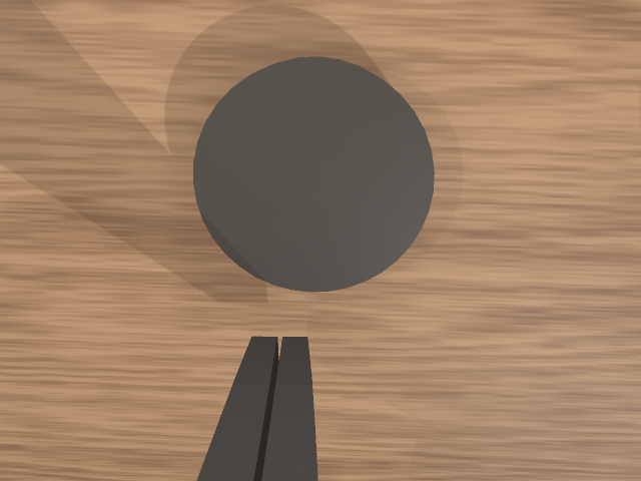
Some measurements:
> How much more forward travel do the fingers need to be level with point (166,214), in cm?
It's 1.8 cm.
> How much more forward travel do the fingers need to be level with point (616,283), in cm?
It's 1.5 cm.
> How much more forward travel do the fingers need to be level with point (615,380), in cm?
It's 1.3 cm.
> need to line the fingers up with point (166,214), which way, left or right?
Point (166,214)? left.
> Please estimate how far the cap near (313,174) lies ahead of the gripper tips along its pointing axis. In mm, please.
About 6 mm along the axis.
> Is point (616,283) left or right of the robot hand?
Right, judging by the image.
